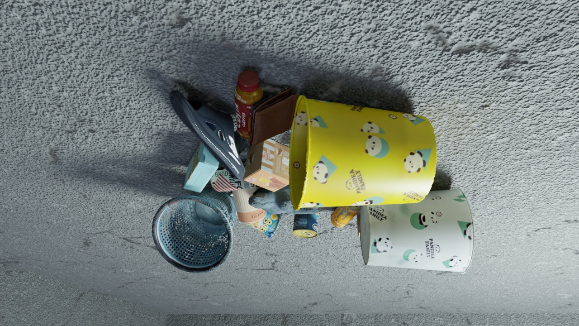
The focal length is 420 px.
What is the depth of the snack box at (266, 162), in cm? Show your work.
Edges: (270, 138), (270, 191)
Actual size ≈ 12.8 cm
Size in pixels = 191 - 138 = 53 px
Distance = focal length * actual size / size in pixels = 420 * 12.8 / 53 = 101.4 cm
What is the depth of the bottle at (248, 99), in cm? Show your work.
Edges: (254, 70), (239, 134)
Actual size ≈ 13.3 cm
Size in pixels = sqrt((254 - 239)^2 + (134 - 70)^2) = 66 px
Distance = focal length * actual size / size in pixels = 420 * 13.3 / 66 = 84.6 cm
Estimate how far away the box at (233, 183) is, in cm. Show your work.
Edges: (219, 167), (255, 187)
Actual size ≈ 11.2 cm
Size in pixels = sqrt((255 - 219)^2 + (187 - 167)^2) = 41 px
Distance = focal length * actual size / size in pixels = 420 * 11.2 / 41 = 114.7 cm
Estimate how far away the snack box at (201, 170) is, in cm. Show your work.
Edges: (207, 148), (184, 188)
Actual size ≈ 11.9 cm
Size in pixels = sqrt((207 - 184)^2 + (188 - 148)^2) = 46 px
Distance = focal length * actual size / size in pixels = 420 * 11.9 / 46 = 108.7 cm
